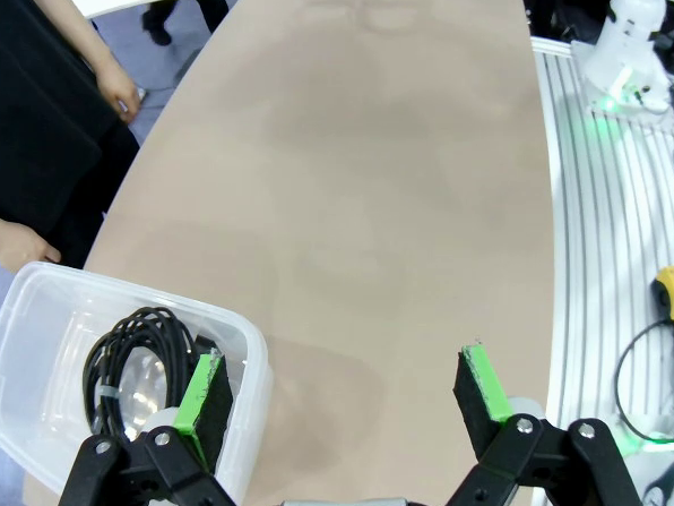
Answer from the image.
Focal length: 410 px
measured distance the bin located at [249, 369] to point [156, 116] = 1966 mm
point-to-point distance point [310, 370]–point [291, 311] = 68 mm
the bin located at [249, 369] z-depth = 302 mm
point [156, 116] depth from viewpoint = 1885 mm
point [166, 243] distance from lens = 500 mm
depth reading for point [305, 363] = 410 mm
